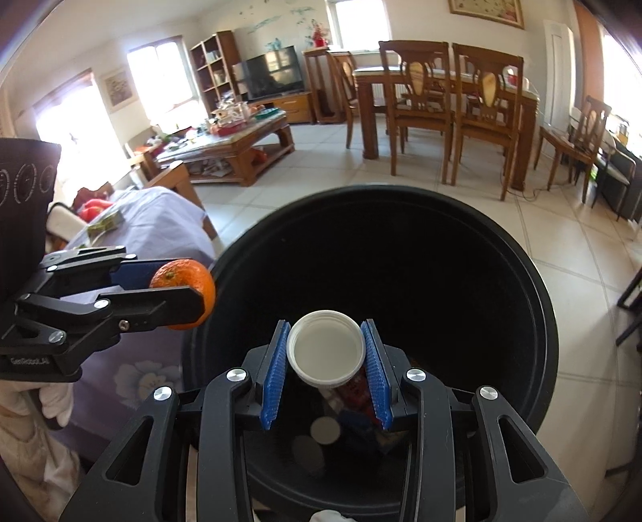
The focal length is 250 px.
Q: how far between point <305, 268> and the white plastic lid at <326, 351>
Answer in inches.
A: That's roughly 6.1 inches.
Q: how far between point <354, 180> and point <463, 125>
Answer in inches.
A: That's roughly 35.2 inches.
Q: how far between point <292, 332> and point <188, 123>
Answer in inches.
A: That's roughly 188.1 inches.
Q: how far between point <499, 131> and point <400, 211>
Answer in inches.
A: That's roughly 64.0 inches.
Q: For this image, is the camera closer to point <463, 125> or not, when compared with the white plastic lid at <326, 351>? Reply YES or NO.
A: NO.
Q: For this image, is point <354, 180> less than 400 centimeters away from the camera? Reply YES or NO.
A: YES.
